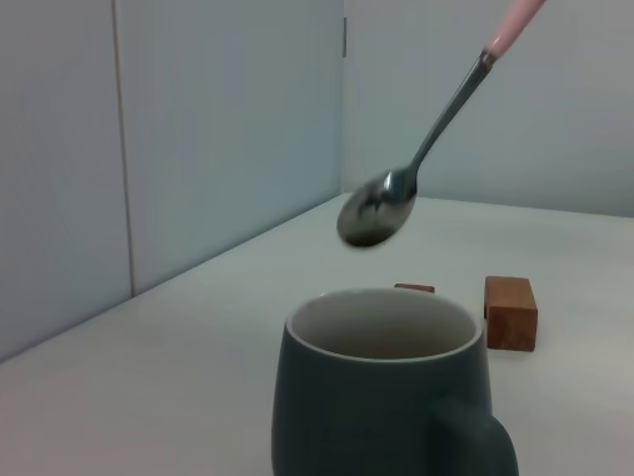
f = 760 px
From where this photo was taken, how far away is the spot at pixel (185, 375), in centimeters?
approximately 45.4 centimeters
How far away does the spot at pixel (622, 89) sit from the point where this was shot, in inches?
approximately 31.4 inches
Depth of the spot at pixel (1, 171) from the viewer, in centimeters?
approximately 44.9 centimeters
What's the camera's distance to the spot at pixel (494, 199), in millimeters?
approximately 875 millimeters
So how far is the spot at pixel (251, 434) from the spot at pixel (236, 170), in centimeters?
approximately 34.4 centimeters
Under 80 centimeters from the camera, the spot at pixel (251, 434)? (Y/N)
Y
